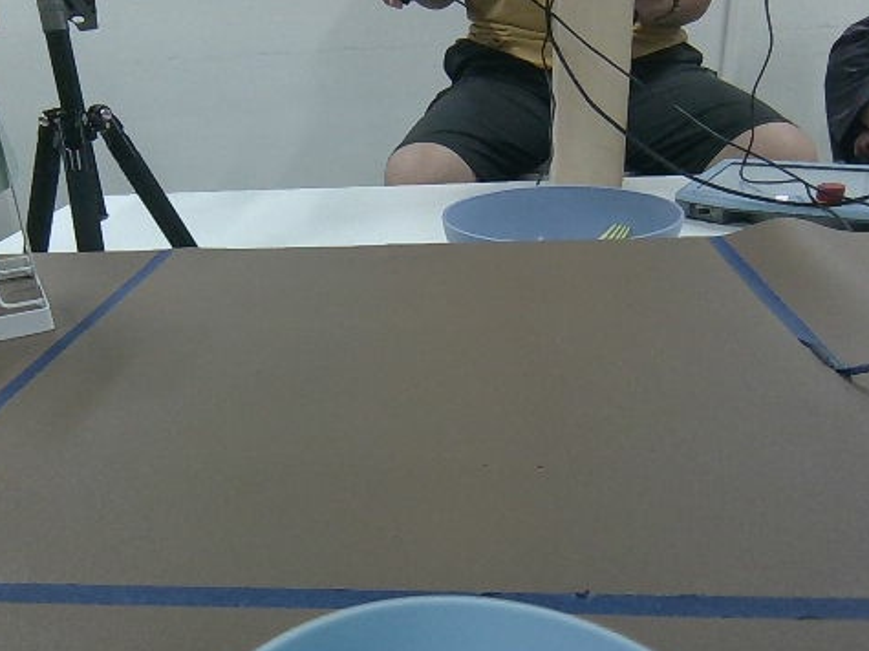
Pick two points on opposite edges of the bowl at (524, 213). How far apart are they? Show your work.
Real size ~ 19.7 cm
Edges: (443, 214), (681, 211)
Size in the image = sqrt((681 - 443)**2 + (214 - 211)**2) = 238 px
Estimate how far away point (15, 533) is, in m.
0.317
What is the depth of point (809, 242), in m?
0.570
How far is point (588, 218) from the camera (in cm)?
77.8
